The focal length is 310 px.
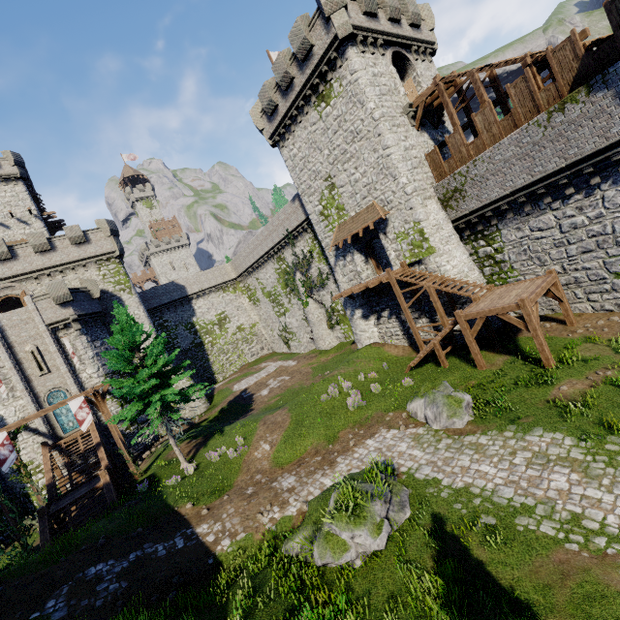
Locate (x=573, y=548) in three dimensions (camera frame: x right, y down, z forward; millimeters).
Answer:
(5854, 5296, 6875)

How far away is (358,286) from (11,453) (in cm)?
2313

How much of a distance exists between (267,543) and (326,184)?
2249 centimetres

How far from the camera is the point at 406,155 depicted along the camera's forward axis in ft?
64.2

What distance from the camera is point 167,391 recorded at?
62.5 feet

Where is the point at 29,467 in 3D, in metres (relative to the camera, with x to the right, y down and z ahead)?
(-22.26, 12.50, 24.61)

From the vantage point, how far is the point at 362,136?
20250 mm

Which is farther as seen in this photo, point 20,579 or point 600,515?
point 20,579

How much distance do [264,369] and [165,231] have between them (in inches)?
2296

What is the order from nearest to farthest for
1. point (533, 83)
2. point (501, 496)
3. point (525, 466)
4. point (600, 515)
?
point (600, 515) → point (501, 496) → point (525, 466) → point (533, 83)

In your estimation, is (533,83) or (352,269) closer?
(533,83)

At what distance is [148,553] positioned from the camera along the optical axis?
1191cm

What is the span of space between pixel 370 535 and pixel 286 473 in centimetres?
717

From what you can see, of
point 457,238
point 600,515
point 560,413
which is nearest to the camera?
point 600,515

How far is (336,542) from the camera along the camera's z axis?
9070 mm

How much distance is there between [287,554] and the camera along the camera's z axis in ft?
32.0

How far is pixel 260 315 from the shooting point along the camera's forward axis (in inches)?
1912

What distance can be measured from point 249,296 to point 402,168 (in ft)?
112

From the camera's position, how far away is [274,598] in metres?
8.38

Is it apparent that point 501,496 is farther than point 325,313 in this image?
No

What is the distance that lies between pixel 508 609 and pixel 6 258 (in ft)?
132

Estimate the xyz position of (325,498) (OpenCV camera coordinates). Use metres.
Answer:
(0.55, 6.91, 11.37)

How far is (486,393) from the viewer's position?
46.2ft
